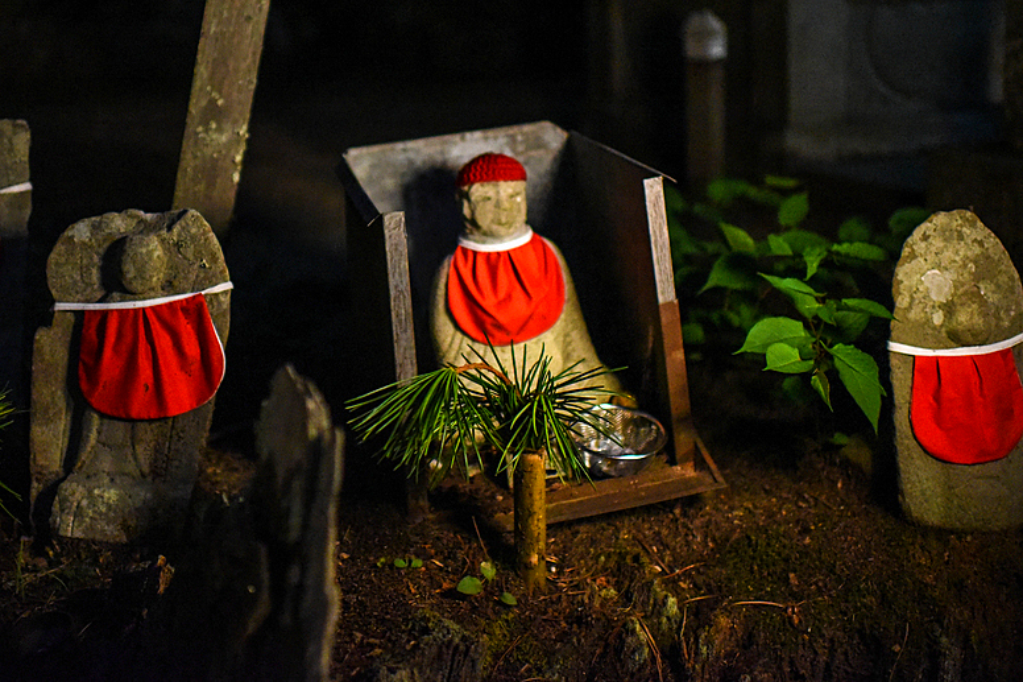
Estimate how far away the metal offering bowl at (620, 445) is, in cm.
305.7
